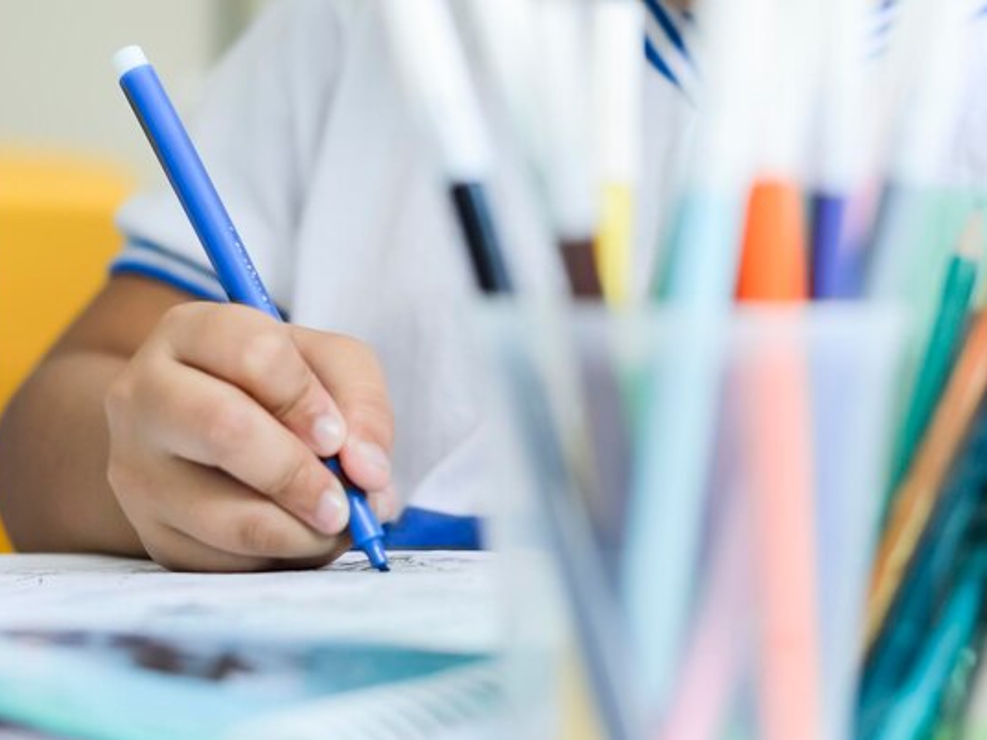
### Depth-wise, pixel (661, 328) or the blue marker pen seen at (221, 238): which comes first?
pixel (661, 328)

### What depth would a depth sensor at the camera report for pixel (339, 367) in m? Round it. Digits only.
0.58

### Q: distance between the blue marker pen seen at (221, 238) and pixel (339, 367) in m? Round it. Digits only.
0.04

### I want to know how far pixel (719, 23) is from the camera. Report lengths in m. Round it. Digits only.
0.36

